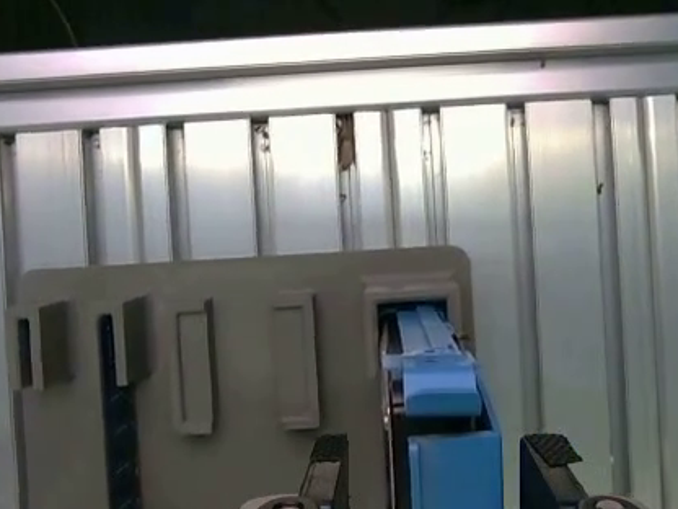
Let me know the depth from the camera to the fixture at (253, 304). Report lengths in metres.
It's 0.296 metres away.
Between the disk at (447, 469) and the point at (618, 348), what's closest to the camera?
The disk at (447, 469), it seems.
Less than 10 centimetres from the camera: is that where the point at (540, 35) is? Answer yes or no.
no
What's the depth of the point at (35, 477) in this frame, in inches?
The depth is 12.3 inches.
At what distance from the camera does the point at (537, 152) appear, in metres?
I'd say 0.290 metres.
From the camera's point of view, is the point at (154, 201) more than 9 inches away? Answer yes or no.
yes
